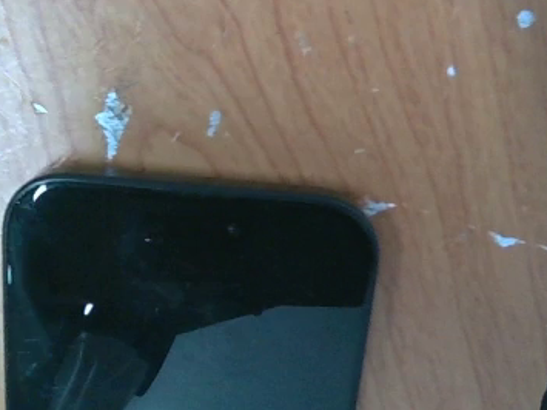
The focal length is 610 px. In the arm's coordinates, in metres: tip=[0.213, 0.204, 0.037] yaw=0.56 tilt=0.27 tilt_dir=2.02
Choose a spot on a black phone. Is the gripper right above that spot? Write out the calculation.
Black phone: pixel (185, 319)
Where the gripper would land: (254, 287)
Gap right in the image ≈ -0.014 m
Gap up in the image ≈ -0.008 m
Image right, in the arm's axes = (cos(yaw), sin(yaw)) = (cos(0.56), sin(0.56)) = (0.847, 0.531)
Image up, in the arm's axes = (-sin(yaw), cos(yaw)) = (-0.531, 0.847)
Move = gap right × image right + gap up × image up = -0.014 × (0.847, 0.531) + (-0.008) × (-0.531, 0.847) = (-0.008, -0.014) m
Target = tip + move = (0.213, 0.204) + (-0.008, -0.014) = (0.205, 0.190) m
Length of the move = √((-0.008)² + (-0.014)²) = 0.016 m
Lined up (within 0.02 m)? 0.016 < 0.02, so yes
